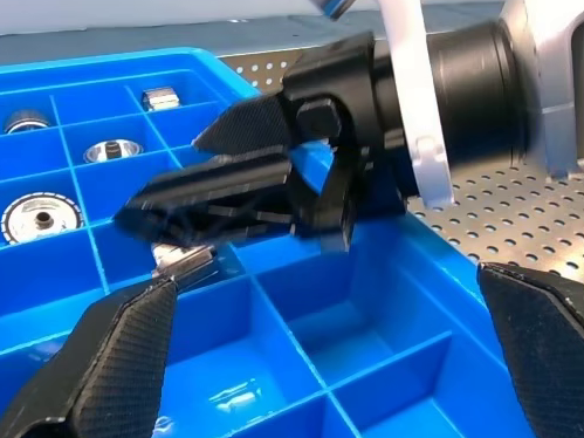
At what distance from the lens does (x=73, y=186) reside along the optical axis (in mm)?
235

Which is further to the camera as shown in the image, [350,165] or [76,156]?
[76,156]

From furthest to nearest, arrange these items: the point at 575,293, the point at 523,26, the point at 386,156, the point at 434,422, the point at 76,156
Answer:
the point at 76,156 → the point at 434,422 → the point at 386,156 → the point at 523,26 → the point at 575,293

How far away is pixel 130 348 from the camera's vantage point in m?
0.076

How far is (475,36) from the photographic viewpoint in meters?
0.135

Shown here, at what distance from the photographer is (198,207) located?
0.143 m

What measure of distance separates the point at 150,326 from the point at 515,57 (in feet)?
0.388

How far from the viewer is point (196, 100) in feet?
1.110

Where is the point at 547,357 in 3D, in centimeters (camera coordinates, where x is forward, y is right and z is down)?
(7.9, 4.3, 2.4)

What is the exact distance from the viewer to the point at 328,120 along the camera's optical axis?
145 mm

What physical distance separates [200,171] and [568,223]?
267mm

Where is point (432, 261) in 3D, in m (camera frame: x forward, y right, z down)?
(0.159, 0.048, 0.015)

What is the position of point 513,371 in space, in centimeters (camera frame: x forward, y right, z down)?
(9.1, 4.3, 3.0)

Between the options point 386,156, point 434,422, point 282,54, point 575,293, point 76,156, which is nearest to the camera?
point 575,293

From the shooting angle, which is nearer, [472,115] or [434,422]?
[472,115]

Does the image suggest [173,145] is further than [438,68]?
Yes

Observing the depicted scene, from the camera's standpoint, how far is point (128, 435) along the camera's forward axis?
0.073 meters

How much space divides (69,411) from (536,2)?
0.446 feet

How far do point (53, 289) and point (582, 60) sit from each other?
0.212m

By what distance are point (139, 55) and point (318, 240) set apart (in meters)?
0.257

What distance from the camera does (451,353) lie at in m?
0.161

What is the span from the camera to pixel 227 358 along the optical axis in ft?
0.618
